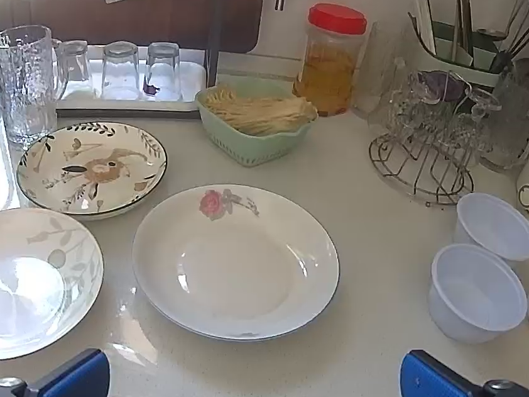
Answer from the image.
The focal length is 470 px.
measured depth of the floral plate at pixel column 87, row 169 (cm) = 55.3
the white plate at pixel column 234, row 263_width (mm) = 201
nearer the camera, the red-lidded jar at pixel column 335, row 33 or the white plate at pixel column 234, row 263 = white plate
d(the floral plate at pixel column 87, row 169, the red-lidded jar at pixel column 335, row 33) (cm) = 40.9
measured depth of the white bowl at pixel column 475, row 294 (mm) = 504
